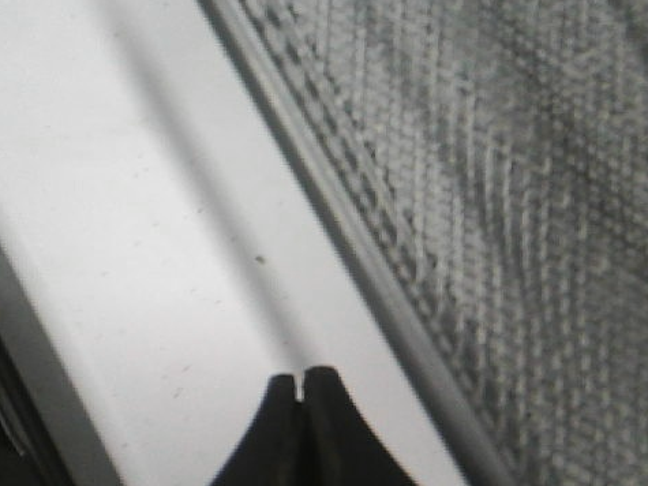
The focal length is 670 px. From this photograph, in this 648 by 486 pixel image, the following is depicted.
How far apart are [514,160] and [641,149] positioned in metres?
0.042

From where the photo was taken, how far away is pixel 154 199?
0.194m

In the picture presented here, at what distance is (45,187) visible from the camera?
0.190 meters

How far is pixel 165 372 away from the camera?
0.188 m

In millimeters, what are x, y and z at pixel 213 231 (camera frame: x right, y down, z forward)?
(-32, -3, 196)

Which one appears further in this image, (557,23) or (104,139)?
(557,23)

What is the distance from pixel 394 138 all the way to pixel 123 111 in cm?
8.2

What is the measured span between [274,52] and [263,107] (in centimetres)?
2.0

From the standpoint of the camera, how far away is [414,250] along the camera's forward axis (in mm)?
205

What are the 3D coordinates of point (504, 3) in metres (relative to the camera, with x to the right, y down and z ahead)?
(0.056, -0.075, 0.214)

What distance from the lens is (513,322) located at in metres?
0.206

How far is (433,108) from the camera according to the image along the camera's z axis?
209 millimetres

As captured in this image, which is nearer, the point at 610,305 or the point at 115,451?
the point at 115,451

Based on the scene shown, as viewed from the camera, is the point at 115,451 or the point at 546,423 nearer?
the point at 115,451

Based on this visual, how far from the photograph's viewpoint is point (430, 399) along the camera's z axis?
200 mm

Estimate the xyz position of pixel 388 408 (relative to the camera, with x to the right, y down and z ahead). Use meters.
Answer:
(0.019, 0.048, 0.198)

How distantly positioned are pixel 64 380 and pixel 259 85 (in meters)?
0.103

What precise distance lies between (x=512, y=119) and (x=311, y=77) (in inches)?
2.47

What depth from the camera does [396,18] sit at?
21.0 centimetres

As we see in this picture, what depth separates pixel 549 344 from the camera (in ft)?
0.680

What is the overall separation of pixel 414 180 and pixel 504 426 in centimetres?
7.8
